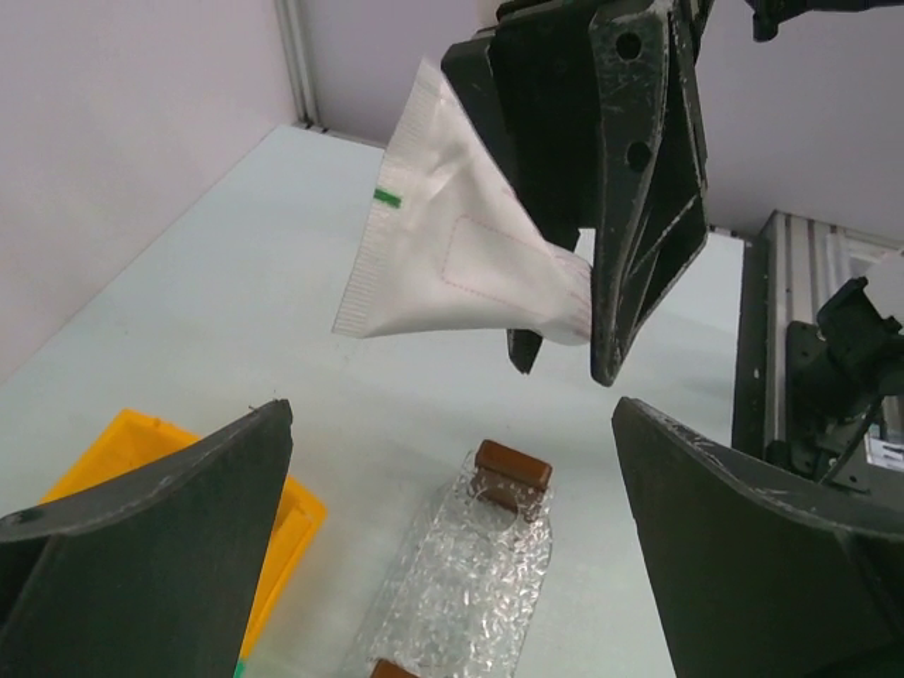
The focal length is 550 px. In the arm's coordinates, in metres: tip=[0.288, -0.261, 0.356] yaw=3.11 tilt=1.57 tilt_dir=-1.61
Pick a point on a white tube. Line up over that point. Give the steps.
White tube: at (454, 254)
Spot straight below the gripper: (449, 409)
Error right in the picture: about 0.001 m
Error up in the picture: about 0.010 m
Picture right, in the arm's axes = (cos(yaw), sin(yaw)) = (cos(3.11), sin(3.11)) = (-1.000, 0.032)
Picture up, in the arm's axes = (-sin(yaw), cos(yaw)) = (-0.032, -1.000)
Move = error right * picture right + error up * picture up = 0.001 * (-1.000, 0.032) + 0.010 * (-0.032, -1.000) = (-0.001, -0.010) m
Target = tip + move = (0.288, -0.261) + (-0.001, -0.010) = (0.287, -0.271) m
Distance to move = sqrt((-0.001)^2 + (-0.010)^2) = 0.010 m
Lined up already (within 0.02 m)? 0.010 < 0.02, so yes
